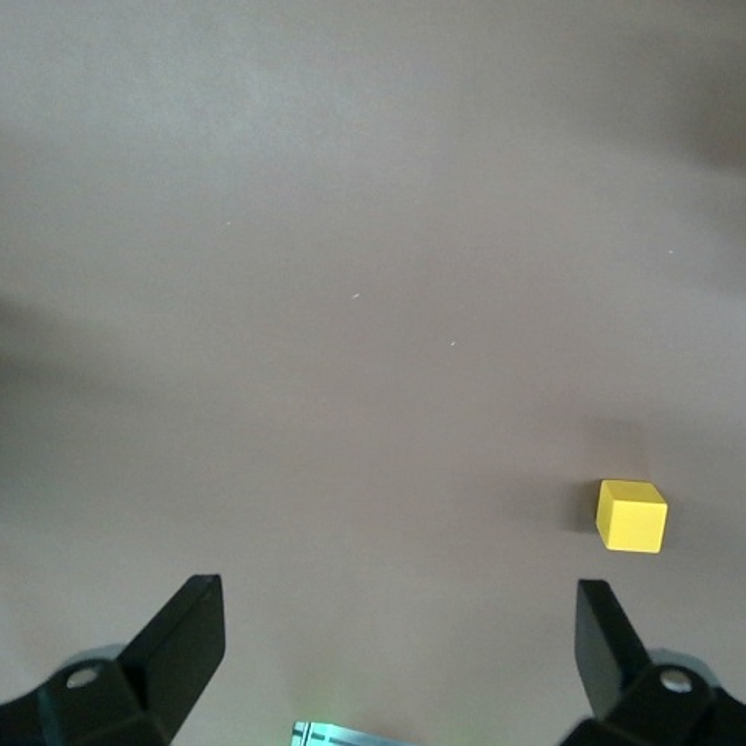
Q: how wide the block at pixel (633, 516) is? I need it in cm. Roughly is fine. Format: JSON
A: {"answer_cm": 6}
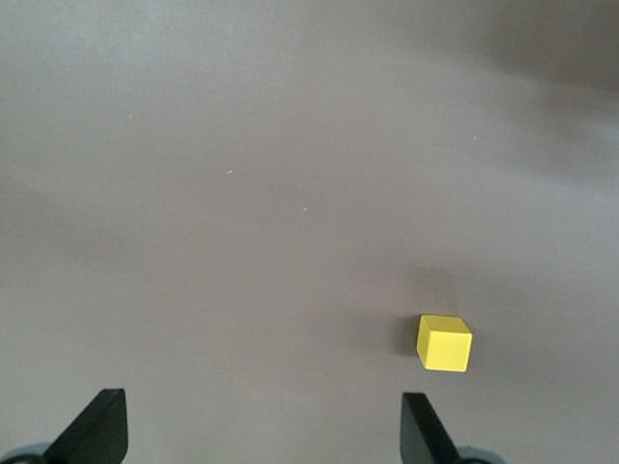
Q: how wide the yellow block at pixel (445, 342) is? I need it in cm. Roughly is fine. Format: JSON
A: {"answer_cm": 6}
